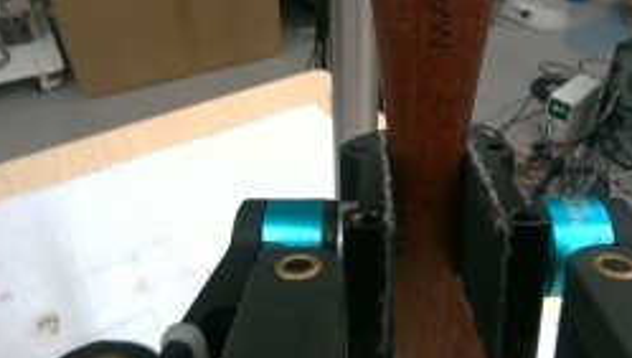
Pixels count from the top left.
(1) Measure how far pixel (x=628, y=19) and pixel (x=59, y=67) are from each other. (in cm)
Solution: The actual distance between pixel (x=628, y=19) and pixel (x=59, y=67) is close to 243 cm.
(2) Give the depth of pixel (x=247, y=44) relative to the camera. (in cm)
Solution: The distance between the lens and pixel (x=247, y=44) is 210 cm.
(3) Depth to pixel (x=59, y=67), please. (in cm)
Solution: Relative to the camera, pixel (x=59, y=67) sits at a depth of 197 cm.
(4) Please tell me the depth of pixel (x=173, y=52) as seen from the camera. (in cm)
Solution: From the viewpoint of this photo, pixel (x=173, y=52) is 200 cm away.
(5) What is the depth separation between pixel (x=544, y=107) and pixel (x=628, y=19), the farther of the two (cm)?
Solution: Along the depth axis, pixel (x=628, y=19) lies beyond pixel (x=544, y=107) by 56 cm.
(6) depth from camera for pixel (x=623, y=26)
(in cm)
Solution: Looking through the camera, pixel (x=623, y=26) is about 238 cm away.
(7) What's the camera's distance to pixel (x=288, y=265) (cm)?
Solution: Seen from the camera, pixel (x=288, y=265) lies at a depth of 7 cm.
